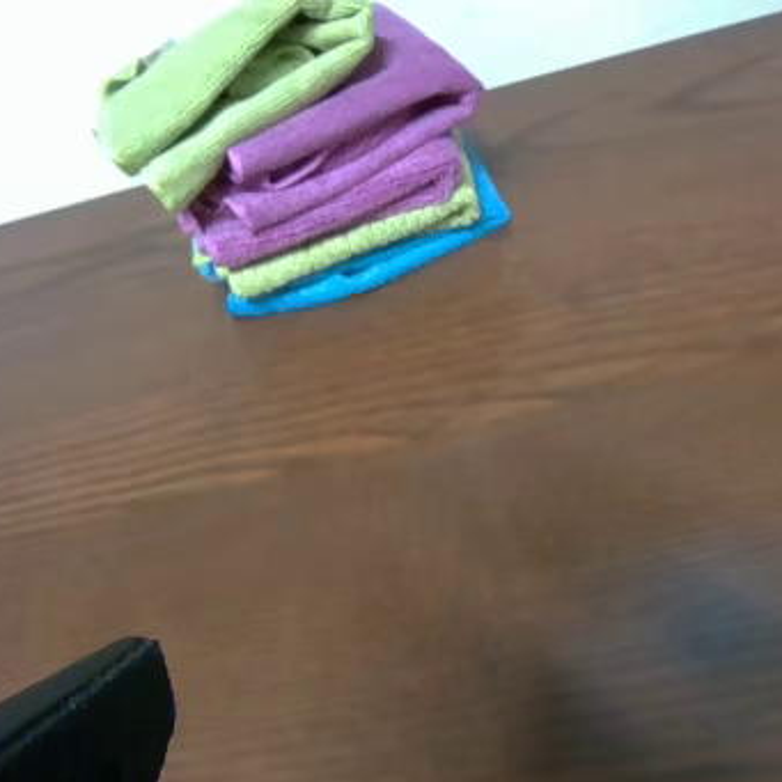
<question>Identify whether the purple cloth near (356, 161) is left or right of the gripper in the image.
[A] left [B] right</question>
<answer>A</answer>
<question>how much distance between gripper fingers and the blue cloth near (384, 264)
[A] 35.9 centimetres [B] 24.1 centimetres</question>
<answer>A</answer>
<question>Homework: given the wrist camera view, must the robot's hand move up or down to point directly at the purple cloth near (356, 161)?
[A] up [B] down</question>
<answer>A</answer>
<question>How far should I advance the hand so its fingertips are level with the purple cloth near (356, 161)?
[A] 19.6 centimetres [B] 34.1 centimetres</question>
<answer>B</answer>
